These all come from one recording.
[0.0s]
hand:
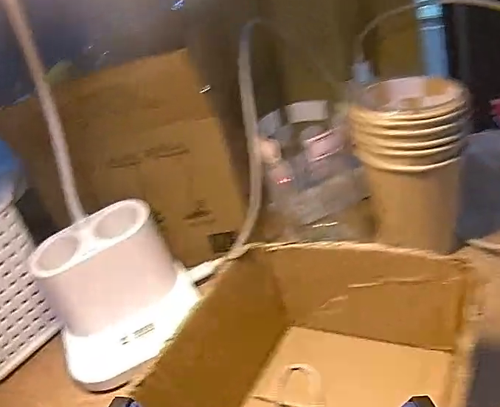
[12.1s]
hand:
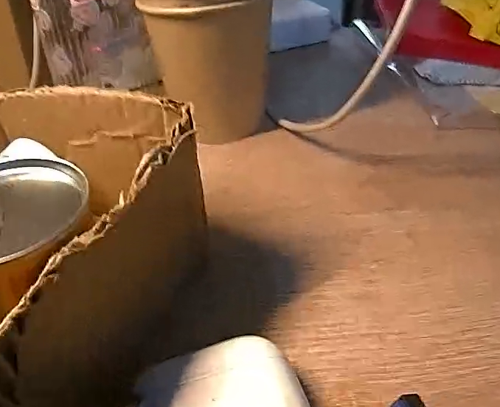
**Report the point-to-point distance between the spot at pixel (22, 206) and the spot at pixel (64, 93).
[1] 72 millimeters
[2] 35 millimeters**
1

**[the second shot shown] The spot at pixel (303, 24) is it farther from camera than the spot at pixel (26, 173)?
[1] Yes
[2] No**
1

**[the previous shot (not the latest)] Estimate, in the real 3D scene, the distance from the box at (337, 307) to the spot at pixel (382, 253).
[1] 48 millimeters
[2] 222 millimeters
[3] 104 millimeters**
1

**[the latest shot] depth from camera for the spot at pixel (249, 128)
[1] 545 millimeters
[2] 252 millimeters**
2

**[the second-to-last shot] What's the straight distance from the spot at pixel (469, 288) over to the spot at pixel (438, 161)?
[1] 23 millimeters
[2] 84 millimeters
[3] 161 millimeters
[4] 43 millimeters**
2

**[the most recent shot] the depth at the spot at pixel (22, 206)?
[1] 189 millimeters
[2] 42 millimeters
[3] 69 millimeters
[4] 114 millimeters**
4

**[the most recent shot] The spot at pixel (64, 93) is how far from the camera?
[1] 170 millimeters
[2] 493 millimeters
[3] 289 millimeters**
1

